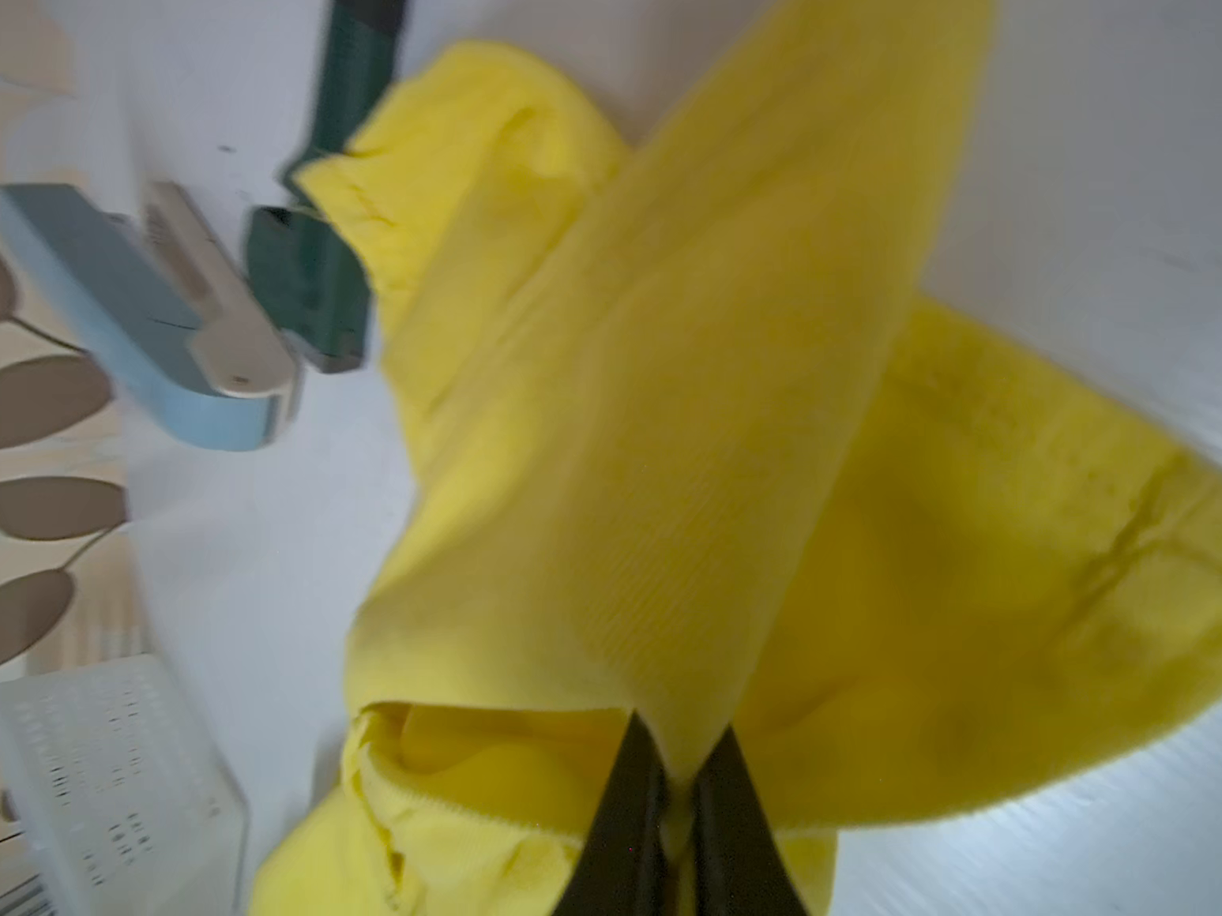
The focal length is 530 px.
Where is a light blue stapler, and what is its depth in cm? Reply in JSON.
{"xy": [166, 318], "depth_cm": 23.6}
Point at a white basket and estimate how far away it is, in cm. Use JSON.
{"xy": [129, 809], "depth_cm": 42.6}
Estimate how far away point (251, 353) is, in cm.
24.5
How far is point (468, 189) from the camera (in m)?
0.16
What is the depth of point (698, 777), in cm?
7.4
